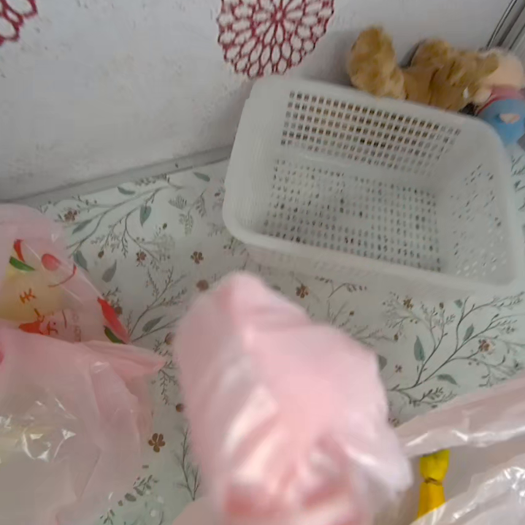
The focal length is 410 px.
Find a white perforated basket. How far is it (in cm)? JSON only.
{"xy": [368, 192], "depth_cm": 60.2}
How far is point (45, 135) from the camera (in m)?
0.51
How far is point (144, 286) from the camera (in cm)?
49.7
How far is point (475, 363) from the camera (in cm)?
50.4
